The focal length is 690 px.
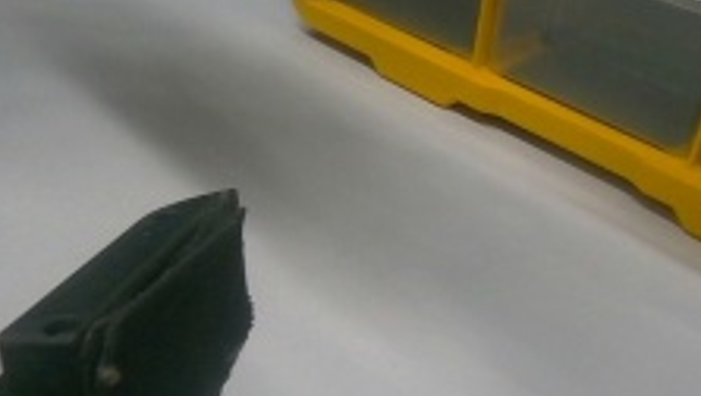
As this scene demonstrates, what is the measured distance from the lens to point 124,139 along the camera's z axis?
0.327 m

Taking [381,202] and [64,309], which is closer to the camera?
[64,309]

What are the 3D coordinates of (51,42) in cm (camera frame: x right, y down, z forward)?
(-16.2, -8.6, 40.5)

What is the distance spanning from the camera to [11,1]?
1.470 feet

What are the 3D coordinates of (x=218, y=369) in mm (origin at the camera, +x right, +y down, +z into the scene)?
(-16, 22, 92)

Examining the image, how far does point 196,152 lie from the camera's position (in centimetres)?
32.0

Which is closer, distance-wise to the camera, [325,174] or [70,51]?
[325,174]

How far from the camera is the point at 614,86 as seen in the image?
29.8 cm

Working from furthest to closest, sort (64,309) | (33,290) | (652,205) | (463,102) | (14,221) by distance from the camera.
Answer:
(463,102)
(652,205)
(14,221)
(33,290)
(64,309)

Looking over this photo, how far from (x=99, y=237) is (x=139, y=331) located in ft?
0.683

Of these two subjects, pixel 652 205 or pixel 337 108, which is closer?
pixel 652 205

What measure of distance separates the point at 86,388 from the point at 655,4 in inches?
10.61

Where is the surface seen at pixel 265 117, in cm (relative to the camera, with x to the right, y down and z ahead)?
(-4.0, -4.0, 34.9)

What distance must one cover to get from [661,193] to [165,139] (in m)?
0.226

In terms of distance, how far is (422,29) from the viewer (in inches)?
14.67

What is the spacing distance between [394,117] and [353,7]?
0.089 meters

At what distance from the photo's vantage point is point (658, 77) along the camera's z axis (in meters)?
0.279

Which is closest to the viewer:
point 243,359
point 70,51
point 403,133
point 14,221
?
point 243,359

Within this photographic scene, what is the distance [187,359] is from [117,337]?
15mm

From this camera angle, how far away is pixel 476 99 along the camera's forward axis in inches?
13.63

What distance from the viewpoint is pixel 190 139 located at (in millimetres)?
329

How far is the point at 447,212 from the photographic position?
290 mm

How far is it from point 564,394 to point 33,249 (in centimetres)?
19.3
